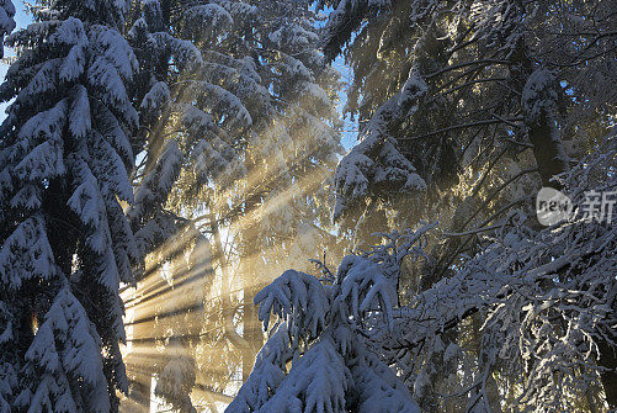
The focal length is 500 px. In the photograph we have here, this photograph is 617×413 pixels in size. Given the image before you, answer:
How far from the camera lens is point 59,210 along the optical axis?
34.3 feet

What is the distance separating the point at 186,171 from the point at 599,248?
10844mm

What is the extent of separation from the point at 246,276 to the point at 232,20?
21.9 feet

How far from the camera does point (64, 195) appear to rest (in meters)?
10.2

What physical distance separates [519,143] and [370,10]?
3.15m

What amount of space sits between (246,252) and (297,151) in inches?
126

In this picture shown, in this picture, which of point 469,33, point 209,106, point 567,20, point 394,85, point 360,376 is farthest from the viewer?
point 209,106

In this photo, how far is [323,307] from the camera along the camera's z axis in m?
2.92

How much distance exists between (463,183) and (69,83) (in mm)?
8451

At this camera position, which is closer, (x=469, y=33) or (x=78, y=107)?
(x=469, y=33)

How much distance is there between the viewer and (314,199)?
1448cm

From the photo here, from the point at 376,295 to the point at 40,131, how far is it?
8.69m

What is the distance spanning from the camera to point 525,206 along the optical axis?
24.0 ft

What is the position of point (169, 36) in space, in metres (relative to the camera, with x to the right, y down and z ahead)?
(-3.53, -4.32, 12.73)

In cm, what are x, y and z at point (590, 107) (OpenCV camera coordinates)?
(351, -123, 615)

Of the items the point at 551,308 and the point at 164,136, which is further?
the point at 164,136

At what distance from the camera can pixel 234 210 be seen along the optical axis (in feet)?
44.2

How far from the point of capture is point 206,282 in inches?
457

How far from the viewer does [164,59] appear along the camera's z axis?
13.5 m

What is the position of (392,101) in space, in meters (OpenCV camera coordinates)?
(1.18, -1.47, 6.98)

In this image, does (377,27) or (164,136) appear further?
(164,136)

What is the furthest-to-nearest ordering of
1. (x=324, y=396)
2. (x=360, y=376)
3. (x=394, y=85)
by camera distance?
(x=394, y=85), (x=360, y=376), (x=324, y=396)

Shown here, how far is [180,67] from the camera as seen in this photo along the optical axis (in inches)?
519
